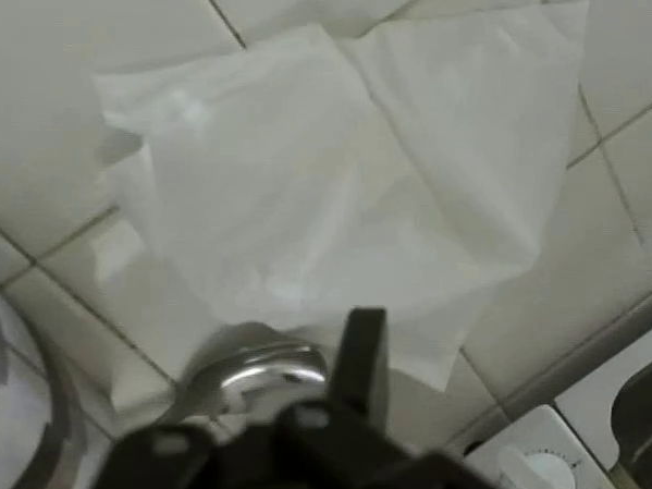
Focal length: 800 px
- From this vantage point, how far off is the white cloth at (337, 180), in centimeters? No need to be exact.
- 33 cm
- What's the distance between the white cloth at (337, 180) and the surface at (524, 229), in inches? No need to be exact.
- 4 in
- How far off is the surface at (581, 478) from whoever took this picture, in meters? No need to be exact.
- 0.37 m
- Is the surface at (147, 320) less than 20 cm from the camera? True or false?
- false
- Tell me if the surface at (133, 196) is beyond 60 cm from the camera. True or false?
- false
